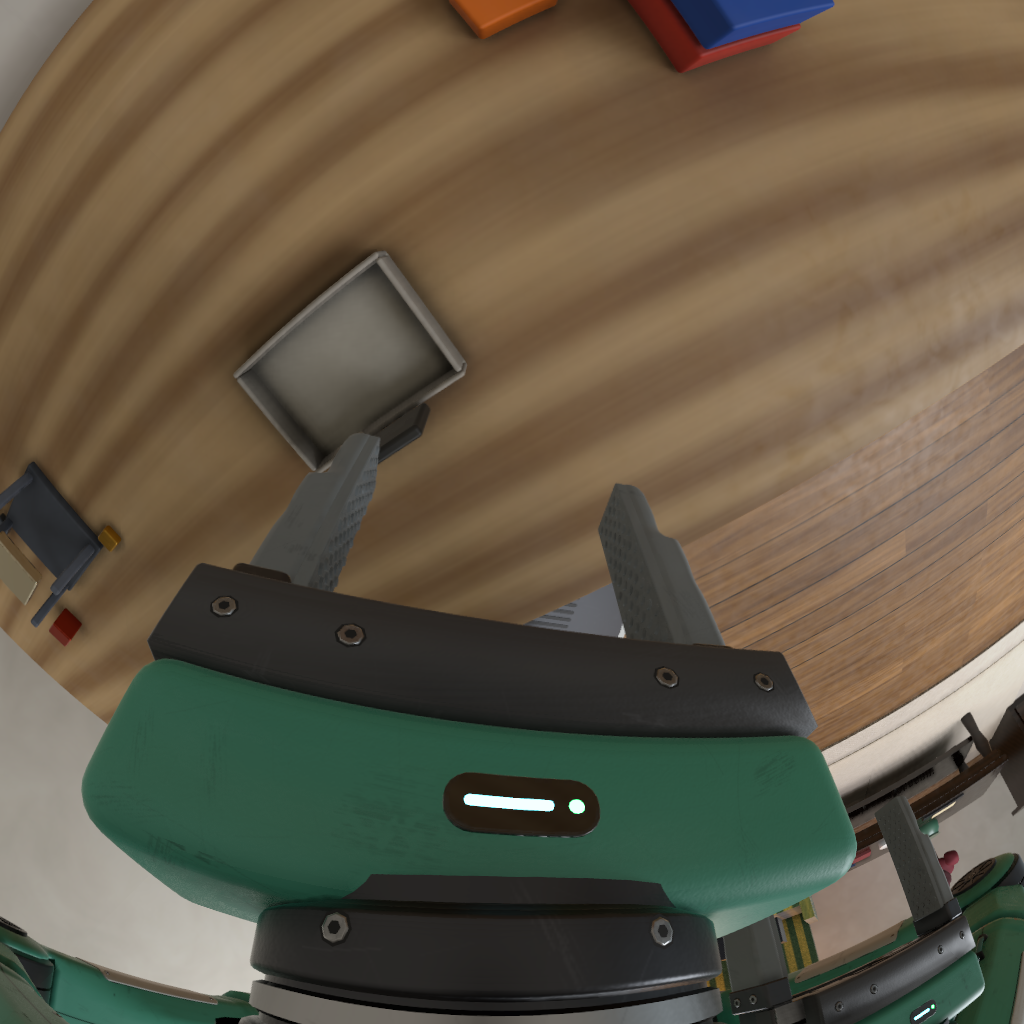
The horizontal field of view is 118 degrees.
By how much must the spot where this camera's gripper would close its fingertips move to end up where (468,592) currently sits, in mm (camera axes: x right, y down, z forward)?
(-22, 60, 150)

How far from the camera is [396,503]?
0.911 ft

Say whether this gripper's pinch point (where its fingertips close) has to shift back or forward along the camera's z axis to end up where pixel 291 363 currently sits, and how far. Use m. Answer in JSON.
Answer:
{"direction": "forward", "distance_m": 0.064}

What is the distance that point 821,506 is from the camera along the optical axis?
1.246 metres

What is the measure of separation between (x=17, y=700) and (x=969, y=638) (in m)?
4.208

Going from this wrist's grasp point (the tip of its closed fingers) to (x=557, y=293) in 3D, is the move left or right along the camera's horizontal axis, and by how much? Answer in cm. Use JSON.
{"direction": "right", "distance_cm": 2.7}

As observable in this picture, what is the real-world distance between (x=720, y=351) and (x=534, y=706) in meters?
0.224

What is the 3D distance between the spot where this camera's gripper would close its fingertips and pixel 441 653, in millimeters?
98

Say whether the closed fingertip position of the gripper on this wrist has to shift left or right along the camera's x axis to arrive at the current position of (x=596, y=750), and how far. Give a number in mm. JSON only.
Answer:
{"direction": "right", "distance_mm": 17}

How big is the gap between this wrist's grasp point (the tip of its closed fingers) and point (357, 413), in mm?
116

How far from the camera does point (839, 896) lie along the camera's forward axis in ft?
11.877

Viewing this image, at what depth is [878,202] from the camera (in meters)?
0.180

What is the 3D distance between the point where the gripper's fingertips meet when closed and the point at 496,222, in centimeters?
12.6

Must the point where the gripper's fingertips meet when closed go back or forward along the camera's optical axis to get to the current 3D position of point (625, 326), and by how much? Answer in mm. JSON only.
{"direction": "forward", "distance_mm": 61}

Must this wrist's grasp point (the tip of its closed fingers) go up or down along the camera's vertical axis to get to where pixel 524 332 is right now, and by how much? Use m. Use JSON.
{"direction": "up", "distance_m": 0.077}

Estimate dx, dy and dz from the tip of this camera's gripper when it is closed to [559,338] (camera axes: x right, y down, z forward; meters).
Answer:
(0.029, -0.074, 0.065)

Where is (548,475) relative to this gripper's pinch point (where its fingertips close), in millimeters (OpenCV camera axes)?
(26, -11, 105)

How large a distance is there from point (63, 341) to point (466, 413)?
0.266m

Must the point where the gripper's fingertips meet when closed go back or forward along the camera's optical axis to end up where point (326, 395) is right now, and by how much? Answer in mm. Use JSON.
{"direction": "forward", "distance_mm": 74}

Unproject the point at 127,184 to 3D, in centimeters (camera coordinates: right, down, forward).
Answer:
(-20.4, -17.4, 16.7)
